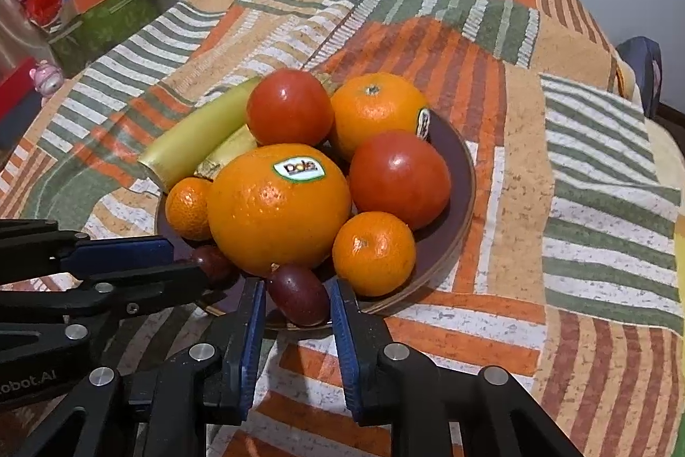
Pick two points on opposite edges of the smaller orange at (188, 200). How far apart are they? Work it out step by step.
True span ≈ 3.5 cm
Edges: (188, 177), (188, 239)
Apparent span = 239 - 177 = 62 px
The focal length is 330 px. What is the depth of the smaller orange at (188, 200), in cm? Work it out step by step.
Distance from the camera = focal length * true span / apparent span = 330 * 3.5 / 62 = 18.6 cm
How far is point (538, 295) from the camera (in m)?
0.128
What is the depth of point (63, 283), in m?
0.192
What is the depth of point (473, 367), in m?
0.114
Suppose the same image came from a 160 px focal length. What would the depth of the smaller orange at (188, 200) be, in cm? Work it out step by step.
Distance from the camera = focal length * true span / apparent span = 160 * 3.5 / 62 = 9.0 cm
